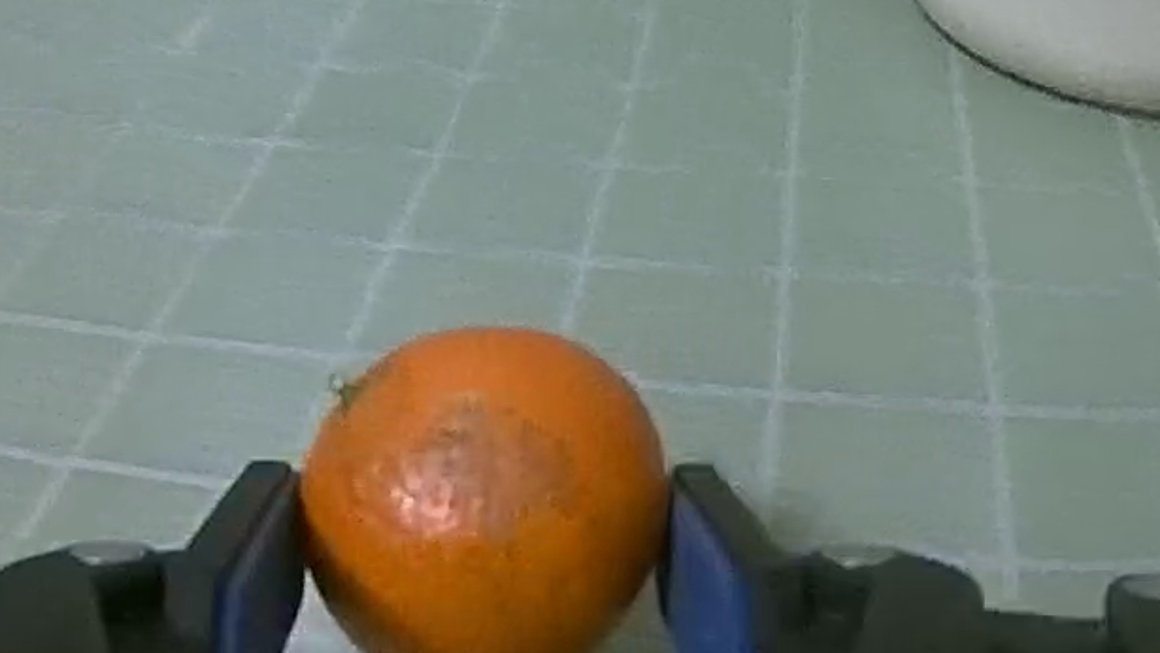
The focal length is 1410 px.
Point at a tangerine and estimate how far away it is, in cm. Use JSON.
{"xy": [481, 504], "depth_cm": 12.2}
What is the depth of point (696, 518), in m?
0.120
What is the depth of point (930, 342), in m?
0.233
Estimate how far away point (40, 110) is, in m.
0.328
